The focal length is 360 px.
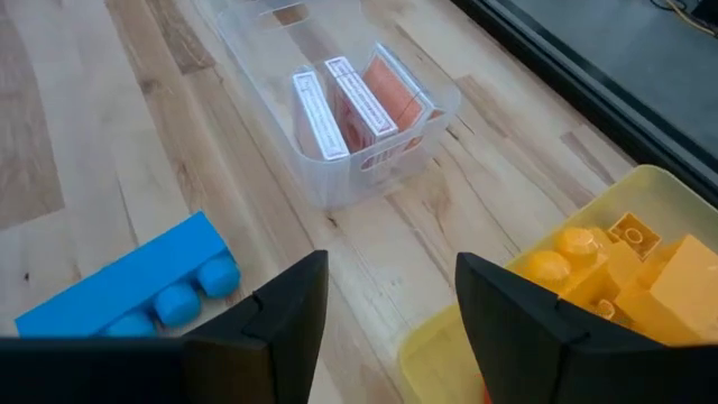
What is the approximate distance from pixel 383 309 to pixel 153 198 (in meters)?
0.217

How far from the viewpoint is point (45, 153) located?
0.330m

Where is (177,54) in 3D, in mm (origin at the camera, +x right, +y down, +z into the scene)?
(-205, -171, 409)

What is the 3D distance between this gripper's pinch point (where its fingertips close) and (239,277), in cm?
18.9

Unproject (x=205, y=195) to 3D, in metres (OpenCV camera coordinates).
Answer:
(-0.134, -0.009, 0.318)

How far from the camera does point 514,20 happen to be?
17.69 inches

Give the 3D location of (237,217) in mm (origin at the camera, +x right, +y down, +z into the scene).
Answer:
(-104, 10, 310)

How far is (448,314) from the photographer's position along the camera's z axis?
279 millimetres

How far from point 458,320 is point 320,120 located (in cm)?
18.4

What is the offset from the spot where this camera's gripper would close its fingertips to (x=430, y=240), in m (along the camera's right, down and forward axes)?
(0.050, 0.011, 0.201)

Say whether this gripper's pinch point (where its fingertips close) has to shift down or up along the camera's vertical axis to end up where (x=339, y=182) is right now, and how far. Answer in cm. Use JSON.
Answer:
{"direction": "up", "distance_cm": 3.6}

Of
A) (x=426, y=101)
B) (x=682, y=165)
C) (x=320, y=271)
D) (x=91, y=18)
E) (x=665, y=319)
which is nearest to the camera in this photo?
(x=320, y=271)

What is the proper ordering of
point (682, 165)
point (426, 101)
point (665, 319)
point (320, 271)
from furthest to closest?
point (682, 165) → point (426, 101) → point (665, 319) → point (320, 271)

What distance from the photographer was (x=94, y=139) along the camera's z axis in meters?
0.342

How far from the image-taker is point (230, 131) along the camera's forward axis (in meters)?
0.356

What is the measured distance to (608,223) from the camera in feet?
0.976

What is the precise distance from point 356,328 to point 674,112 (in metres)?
2.107

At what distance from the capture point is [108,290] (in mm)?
242

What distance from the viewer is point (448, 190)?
337 millimetres

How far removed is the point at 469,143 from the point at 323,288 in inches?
12.25

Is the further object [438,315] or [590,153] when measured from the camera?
[590,153]

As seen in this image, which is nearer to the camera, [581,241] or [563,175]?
[581,241]

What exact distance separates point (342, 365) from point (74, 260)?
223 mm

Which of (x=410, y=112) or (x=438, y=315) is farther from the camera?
(x=410, y=112)

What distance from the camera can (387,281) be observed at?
290mm

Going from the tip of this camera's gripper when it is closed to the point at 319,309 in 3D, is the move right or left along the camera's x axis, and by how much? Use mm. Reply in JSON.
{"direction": "left", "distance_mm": 21}

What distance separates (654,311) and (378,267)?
0.608 ft
